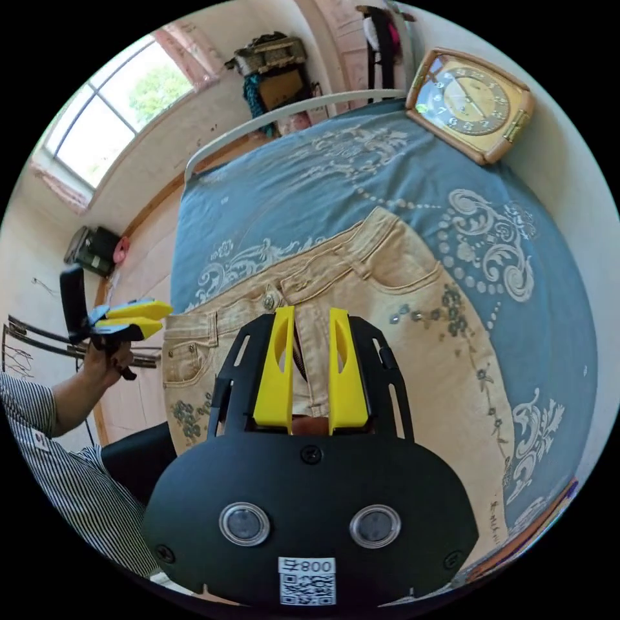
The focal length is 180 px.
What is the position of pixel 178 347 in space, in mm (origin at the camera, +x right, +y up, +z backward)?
(-237, -56, -268)

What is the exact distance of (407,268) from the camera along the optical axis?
0.747ft

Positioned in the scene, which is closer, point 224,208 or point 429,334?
point 429,334

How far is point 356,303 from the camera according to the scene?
0.236 metres

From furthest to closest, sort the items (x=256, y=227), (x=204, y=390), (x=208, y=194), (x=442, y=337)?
(x=208, y=194)
(x=256, y=227)
(x=204, y=390)
(x=442, y=337)

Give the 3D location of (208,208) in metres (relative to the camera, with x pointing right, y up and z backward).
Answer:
(-0.287, 0.296, -0.403)

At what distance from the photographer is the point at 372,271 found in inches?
9.49

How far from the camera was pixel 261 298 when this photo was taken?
276mm

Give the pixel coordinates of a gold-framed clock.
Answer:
(471, 103)

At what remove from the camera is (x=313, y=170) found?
346mm

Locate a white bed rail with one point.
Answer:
(283,113)

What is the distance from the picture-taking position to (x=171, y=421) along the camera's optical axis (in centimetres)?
22.9

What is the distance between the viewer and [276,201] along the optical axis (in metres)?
0.344

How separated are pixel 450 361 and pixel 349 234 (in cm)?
24.1

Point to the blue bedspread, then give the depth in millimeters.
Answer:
[310,187], 332 millimeters

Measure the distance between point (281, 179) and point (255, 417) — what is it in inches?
18.85

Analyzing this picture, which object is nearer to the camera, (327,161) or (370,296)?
(370,296)

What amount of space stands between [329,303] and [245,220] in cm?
27.5

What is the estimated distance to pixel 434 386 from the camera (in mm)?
191

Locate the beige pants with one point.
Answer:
[413,310]

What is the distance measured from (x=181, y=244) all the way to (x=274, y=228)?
28.8 centimetres
